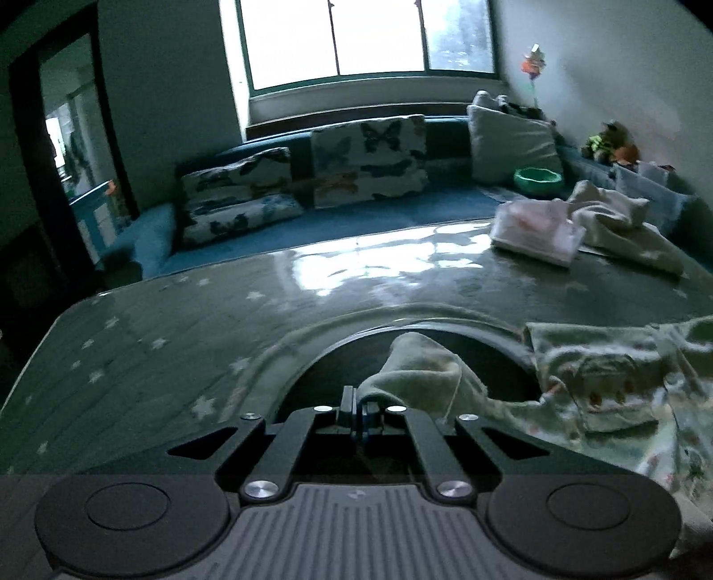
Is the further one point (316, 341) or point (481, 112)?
point (481, 112)

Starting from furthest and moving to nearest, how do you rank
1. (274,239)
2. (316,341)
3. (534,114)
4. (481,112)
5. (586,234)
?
(534,114), (481,112), (274,239), (586,234), (316,341)

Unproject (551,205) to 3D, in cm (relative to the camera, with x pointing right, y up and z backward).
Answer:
(25.0, 14.1, -36.2)

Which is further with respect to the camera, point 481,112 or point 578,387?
point 481,112

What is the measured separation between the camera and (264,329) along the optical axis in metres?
0.35

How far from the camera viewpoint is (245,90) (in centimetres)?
184.0

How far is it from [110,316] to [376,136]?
1504 mm

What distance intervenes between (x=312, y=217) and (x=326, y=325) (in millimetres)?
1226

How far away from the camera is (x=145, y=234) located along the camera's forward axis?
115.5 centimetres

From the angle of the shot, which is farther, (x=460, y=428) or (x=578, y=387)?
(x=578, y=387)

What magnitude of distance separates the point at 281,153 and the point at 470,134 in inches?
41.02

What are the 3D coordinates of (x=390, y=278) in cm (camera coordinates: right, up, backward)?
(3.9, 4.3, -40.0)

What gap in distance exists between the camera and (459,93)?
206.8 centimetres

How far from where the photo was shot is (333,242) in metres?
0.49

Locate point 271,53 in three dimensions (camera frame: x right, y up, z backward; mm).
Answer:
(-647, 1938, -1838)

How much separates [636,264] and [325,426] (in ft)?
1.70

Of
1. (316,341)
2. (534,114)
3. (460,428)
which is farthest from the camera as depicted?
(534,114)

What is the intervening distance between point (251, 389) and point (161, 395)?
0.332 feet

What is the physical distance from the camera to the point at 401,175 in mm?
1574

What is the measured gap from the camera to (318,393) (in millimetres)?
274

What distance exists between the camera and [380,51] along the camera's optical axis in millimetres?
1950

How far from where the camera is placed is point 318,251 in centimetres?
47.5

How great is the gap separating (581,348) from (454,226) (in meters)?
0.32
